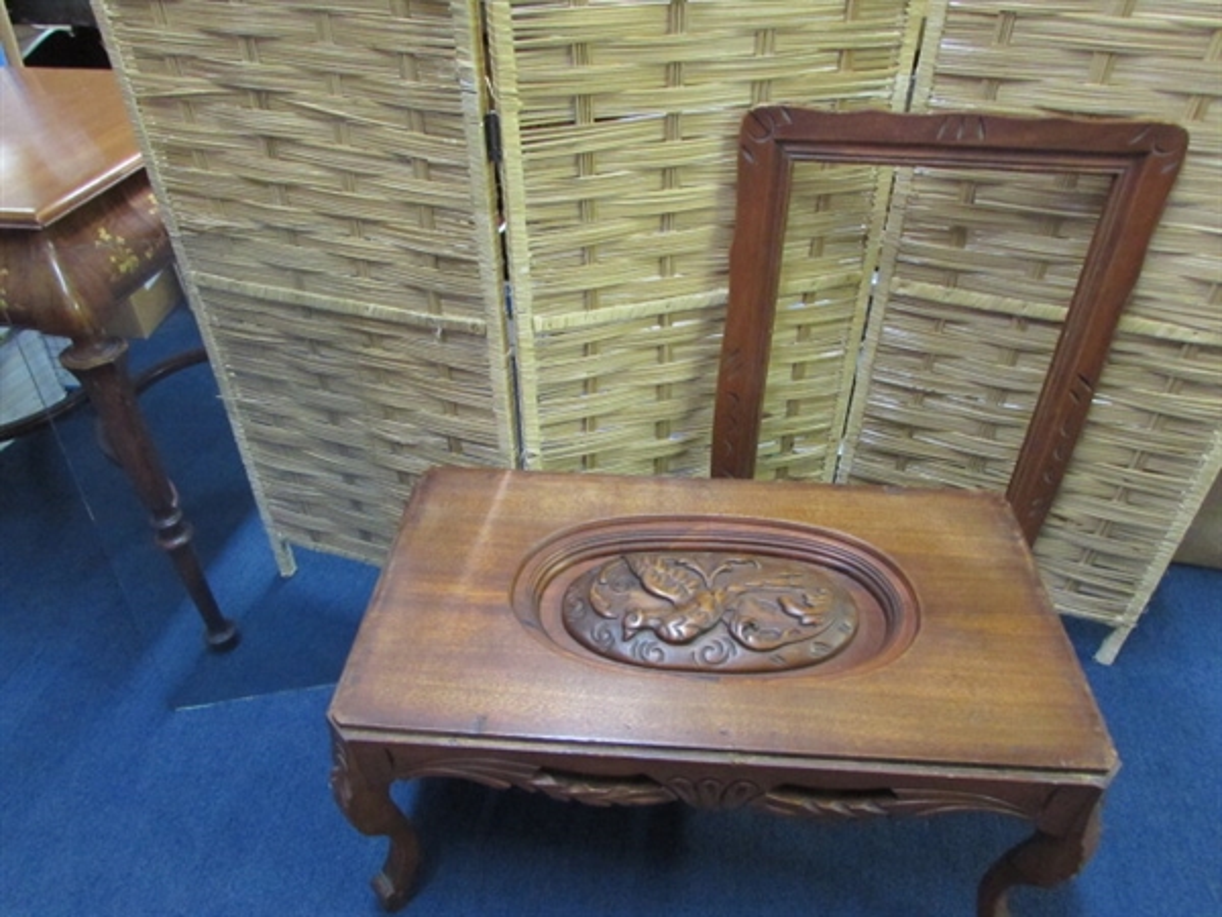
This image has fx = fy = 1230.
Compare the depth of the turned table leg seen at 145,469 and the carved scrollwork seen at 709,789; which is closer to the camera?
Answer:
It looks like the carved scrollwork is nearer.
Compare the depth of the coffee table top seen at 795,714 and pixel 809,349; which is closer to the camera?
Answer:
It looks like the coffee table top seen at 795,714 is nearer.
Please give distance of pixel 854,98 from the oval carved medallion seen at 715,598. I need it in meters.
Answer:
The distance is about 0.627 m.
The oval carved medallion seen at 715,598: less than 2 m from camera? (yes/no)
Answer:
Yes
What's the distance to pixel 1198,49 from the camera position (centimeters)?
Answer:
It's 137.7 cm away.
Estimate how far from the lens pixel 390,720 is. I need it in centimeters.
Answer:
Roughly 127.3 cm.
